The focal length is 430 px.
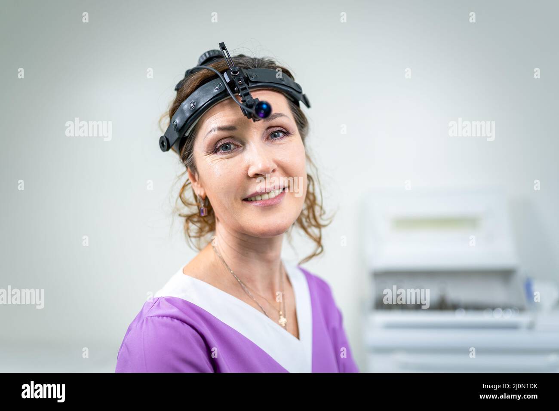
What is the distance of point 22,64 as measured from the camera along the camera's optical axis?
3.08ft

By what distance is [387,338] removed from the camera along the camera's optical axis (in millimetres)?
1575

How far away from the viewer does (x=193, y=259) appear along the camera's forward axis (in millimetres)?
806

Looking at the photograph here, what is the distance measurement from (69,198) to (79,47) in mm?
386

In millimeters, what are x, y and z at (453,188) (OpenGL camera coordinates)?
(749, 71, -1845)

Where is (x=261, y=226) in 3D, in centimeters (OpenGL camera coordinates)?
(-3, -4, -72)

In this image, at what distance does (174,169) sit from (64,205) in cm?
32

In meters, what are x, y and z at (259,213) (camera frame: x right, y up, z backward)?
(-0.03, -0.01, -0.72)

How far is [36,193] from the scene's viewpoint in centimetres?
107

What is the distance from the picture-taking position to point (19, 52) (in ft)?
3.07

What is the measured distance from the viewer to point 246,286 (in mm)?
824

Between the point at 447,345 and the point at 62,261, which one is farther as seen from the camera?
the point at 447,345

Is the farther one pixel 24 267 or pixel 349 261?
pixel 349 261

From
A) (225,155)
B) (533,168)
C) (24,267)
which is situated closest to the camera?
(225,155)

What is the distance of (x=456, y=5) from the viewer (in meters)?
1.05

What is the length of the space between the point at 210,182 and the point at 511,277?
5.11 feet

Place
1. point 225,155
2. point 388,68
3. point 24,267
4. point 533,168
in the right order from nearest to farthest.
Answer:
point 225,155 < point 24,267 < point 388,68 < point 533,168

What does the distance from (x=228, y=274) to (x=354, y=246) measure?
47.1 inches

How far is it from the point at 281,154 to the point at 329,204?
64 centimetres

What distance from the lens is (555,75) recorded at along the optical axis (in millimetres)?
1493

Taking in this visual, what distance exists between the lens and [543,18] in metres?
1.30

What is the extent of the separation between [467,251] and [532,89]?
2.18 ft

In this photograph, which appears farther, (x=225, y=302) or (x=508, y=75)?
(x=508, y=75)
